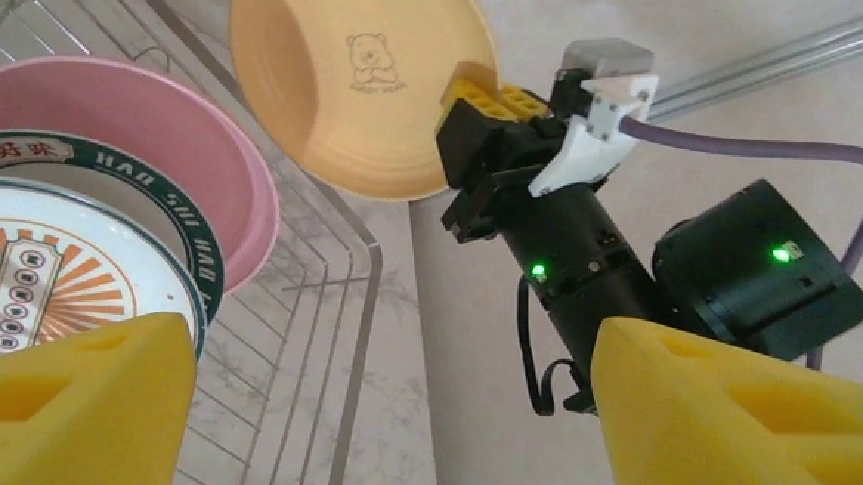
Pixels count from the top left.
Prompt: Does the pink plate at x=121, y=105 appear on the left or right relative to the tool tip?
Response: left

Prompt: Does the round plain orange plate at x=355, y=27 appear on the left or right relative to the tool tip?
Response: left

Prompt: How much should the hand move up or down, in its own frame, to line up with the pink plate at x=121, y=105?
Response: down: 2.1 inches

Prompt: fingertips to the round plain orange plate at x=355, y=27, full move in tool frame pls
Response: left: 1.1 inches / down: 1.5 inches / forward: 12.5 inches

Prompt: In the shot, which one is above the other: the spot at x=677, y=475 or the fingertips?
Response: the fingertips

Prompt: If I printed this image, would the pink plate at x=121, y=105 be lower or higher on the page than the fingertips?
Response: higher

